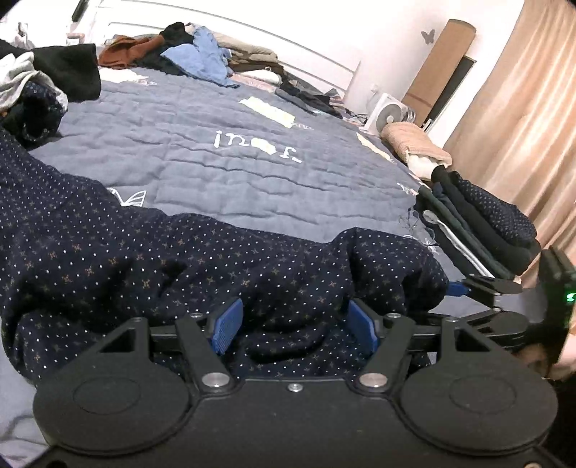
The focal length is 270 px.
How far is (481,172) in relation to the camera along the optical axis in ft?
4.35

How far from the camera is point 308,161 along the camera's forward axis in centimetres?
58.6

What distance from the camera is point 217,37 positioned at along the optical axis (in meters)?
1.07

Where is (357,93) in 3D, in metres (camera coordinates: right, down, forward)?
(0.467, -1.106, 1.819)

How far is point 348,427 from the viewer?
45 mm

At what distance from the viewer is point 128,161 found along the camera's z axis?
29.7cm

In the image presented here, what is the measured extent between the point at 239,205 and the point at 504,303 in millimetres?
335

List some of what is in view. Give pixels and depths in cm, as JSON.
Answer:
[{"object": "beige towel", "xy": [414, 143], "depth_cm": 150.1}, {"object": "grey-blue quilt", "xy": [216, 169], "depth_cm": 38.6}, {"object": "white fan", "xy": [386, 111], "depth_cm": 168.4}]

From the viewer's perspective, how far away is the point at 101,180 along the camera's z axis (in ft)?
0.81

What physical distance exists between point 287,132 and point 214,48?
2.129ft

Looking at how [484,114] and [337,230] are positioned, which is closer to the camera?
[337,230]

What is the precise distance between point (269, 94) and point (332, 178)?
747mm

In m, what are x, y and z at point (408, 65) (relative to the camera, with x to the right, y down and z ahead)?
(0.926, -1.421, 1.751)

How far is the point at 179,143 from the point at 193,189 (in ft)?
0.44

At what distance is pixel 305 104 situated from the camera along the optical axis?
115.3cm

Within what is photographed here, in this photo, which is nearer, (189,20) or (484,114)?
(189,20)

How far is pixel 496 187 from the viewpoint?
4.030ft

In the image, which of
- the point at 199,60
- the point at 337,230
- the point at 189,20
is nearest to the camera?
the point at 337,230
